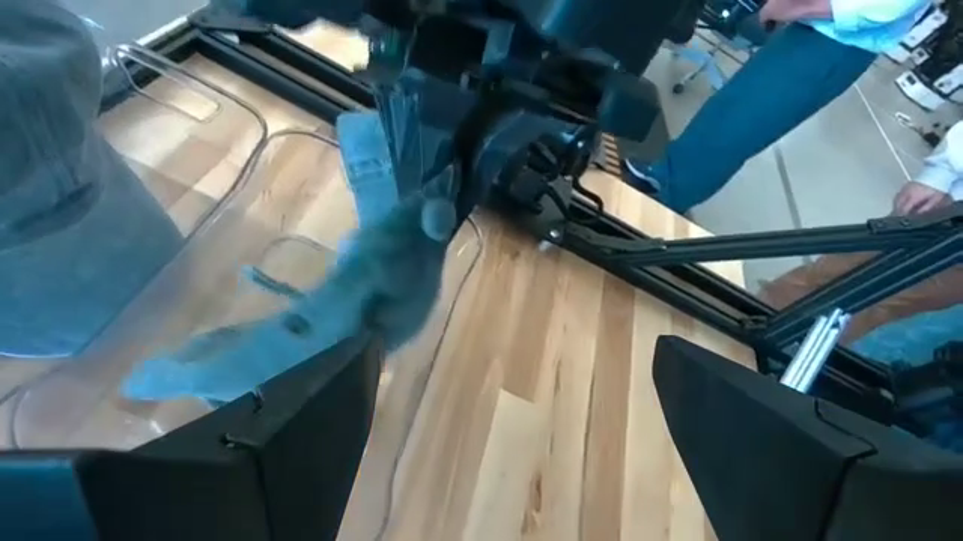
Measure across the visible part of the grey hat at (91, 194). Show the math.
Actual size ~ 18.1 cm
Endpoints: (91, 36), (91, 340)
Size in the image = 340 - 36 = 304 px
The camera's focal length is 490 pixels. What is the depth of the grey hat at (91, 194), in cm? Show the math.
Depth = focal length * actual size / size in the image = 490 * 18.1 / 304 = 29.2 cm
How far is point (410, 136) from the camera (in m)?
0.193
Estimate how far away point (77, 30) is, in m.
0.268
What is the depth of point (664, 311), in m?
0.578
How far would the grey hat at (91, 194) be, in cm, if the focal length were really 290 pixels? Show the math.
Depth = focal length * actual size / size in the image = 290 * 18.1 / 304 = 17.3 cm
